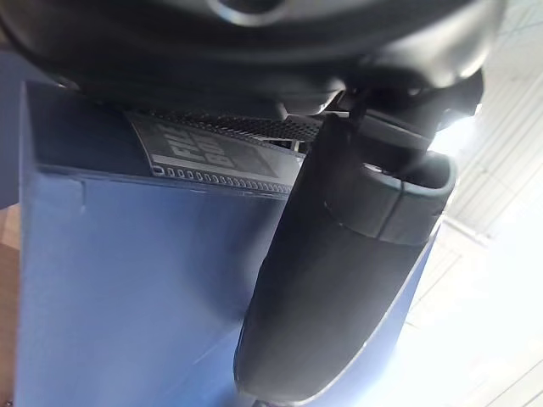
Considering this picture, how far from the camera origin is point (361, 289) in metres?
0.057

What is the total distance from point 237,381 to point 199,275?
39 millimetres

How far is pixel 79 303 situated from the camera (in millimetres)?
69

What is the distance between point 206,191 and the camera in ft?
0.247

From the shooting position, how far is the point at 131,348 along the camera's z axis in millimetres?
89

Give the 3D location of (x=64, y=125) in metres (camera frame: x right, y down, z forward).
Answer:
(-0.057, -0.024, 0.067)

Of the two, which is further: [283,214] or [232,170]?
[232,170]

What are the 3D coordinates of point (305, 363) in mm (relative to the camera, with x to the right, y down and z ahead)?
(7, 41, 71)

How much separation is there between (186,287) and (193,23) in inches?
2.97

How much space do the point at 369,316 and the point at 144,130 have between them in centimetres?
8.5

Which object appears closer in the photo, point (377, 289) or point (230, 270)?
point (377, 289)

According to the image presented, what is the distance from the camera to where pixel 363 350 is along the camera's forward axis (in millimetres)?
149

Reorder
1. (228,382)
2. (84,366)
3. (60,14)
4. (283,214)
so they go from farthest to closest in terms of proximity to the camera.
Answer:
(228,382) > (84,366) > (283,214) > (60,14)

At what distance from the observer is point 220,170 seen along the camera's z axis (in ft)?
0.275

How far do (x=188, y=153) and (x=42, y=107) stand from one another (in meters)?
0.038

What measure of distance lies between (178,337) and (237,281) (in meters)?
0.032

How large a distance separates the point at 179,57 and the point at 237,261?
0.066 m

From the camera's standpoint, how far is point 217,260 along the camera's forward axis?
8.9 centimetres

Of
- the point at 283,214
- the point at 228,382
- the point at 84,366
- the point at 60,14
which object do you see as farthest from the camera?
the point at 228,382

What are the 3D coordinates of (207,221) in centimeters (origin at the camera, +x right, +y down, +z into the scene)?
(-2.3, 0.2, 7.9)

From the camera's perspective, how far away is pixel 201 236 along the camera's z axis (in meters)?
0.081

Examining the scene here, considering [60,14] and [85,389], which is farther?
[85,389]

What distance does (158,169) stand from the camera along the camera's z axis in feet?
0.233
